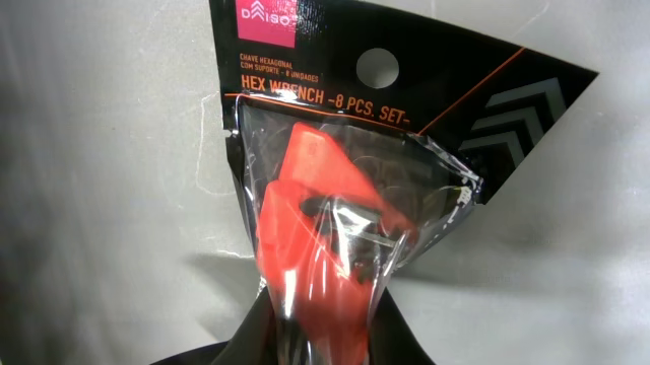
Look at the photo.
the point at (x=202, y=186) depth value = 10.9cm
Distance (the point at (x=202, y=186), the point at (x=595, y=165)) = 12.0cm
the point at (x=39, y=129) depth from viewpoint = 10.8cm
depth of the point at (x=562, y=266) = 10.2cm
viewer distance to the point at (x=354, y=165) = 8.7cm
